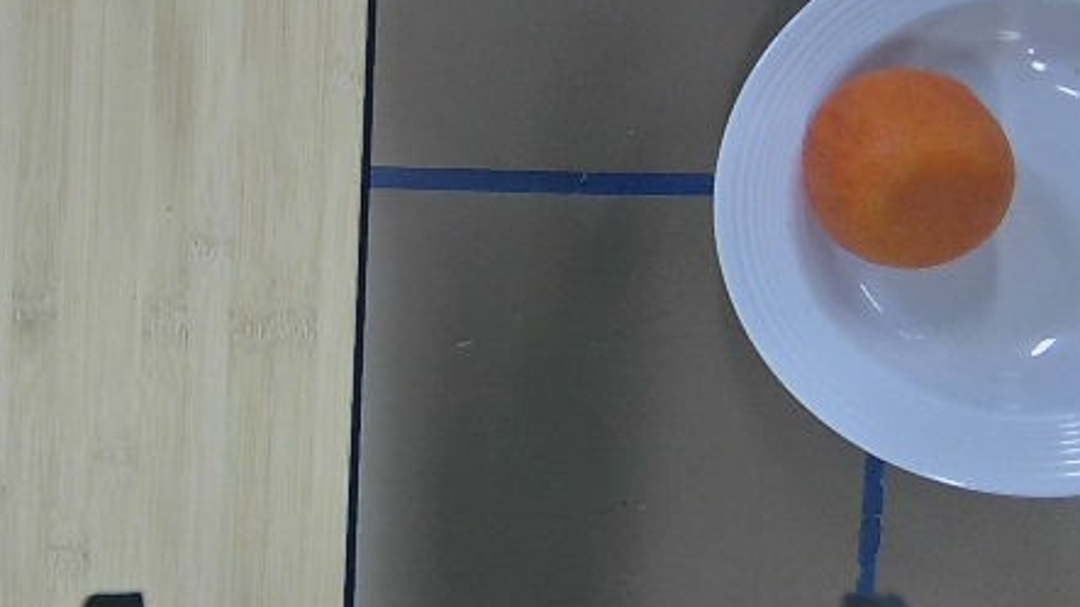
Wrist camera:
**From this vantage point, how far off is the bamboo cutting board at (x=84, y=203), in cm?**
50 centimeters

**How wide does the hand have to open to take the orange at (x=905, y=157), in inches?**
3 inches

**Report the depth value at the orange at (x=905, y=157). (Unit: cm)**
46 centimeters

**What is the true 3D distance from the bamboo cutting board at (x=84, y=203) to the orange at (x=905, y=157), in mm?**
344 millimeters

